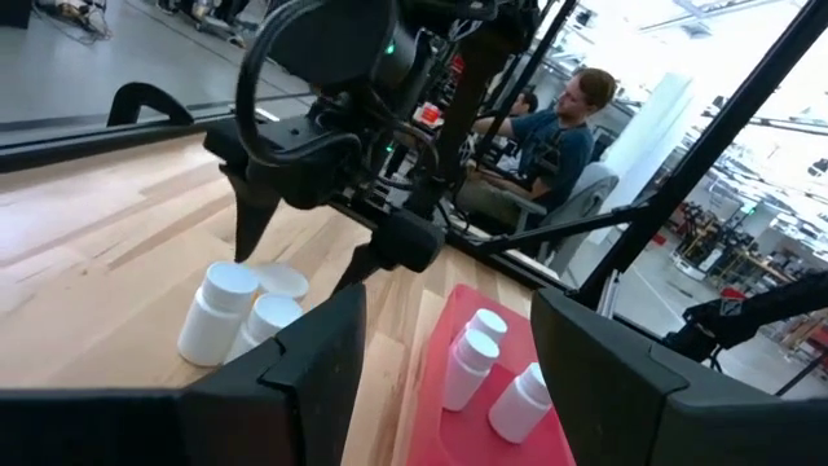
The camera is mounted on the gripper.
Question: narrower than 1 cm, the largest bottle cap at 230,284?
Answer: No.

